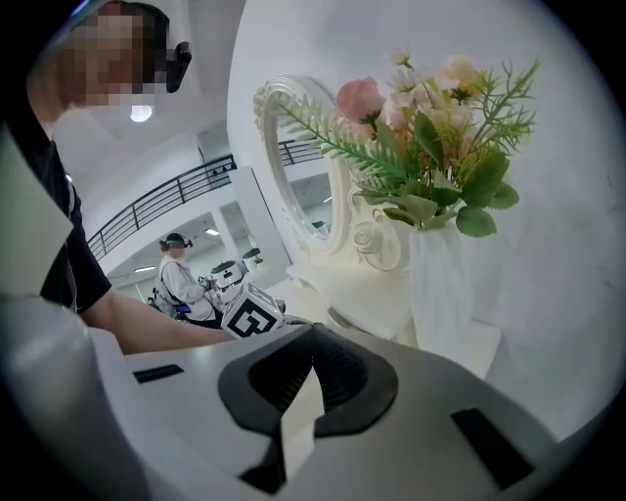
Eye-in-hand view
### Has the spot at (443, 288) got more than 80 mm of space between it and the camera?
Yes.

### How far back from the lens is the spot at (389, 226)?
Approx. 244 mm.

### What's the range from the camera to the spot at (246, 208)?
Approx. 1408 mm.

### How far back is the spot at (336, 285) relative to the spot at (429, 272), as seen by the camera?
Approx. 263 mm.

